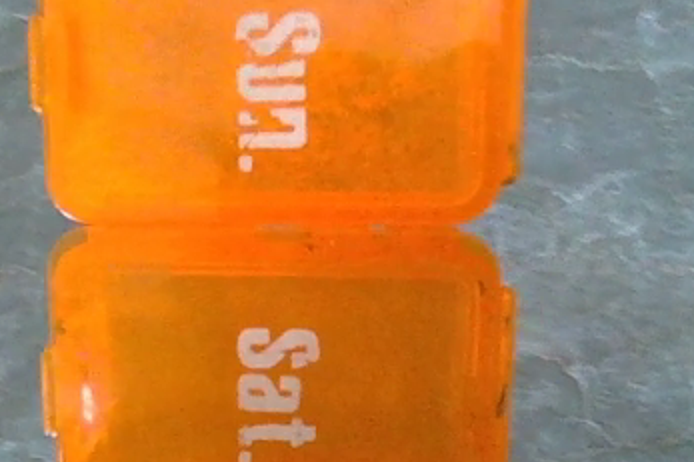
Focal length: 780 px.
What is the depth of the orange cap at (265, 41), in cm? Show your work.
Physical size ≈ 4.1 cm
Edge pixels: (31, 41), (523, 41)
Size in pixels = 523 − 31 = 492 px
Depth = focal length × physical size / size in pixels = 780 × 4.1 / 492 = 6.5 cm
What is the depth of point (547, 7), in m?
0.208
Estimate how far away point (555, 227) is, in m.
0.199
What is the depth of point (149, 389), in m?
0.069
